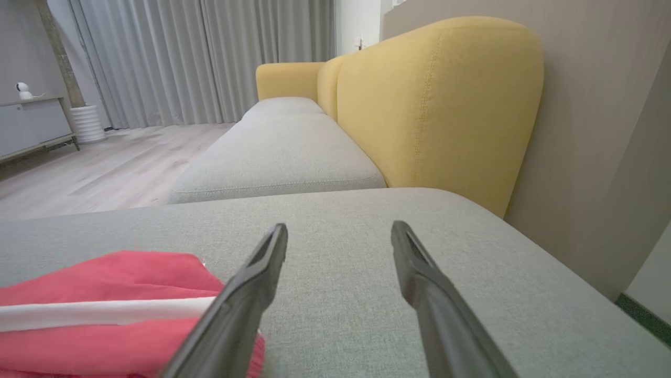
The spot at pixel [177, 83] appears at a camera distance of 323.1 centimetres.
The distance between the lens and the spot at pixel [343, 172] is 65.9 centimetres.
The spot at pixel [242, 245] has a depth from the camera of 31.2 centimetres.
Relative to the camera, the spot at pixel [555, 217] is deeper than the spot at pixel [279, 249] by 47.5 centimetres.
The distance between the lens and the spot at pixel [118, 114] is 330.9 centimetres.
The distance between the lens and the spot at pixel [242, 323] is 7.0 centimetres.
